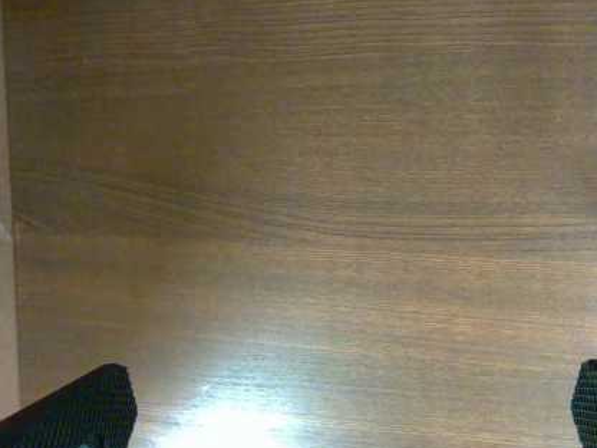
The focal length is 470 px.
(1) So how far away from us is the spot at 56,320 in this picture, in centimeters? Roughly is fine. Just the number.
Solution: 56
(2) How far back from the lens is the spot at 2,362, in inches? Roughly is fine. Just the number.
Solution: 23
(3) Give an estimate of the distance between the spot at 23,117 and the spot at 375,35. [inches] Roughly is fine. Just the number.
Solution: 16
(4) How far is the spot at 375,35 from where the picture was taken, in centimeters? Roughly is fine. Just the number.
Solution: 41
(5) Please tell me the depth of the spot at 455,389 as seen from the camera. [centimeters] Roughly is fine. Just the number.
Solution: 41
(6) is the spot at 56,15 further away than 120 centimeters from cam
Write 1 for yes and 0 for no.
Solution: 0
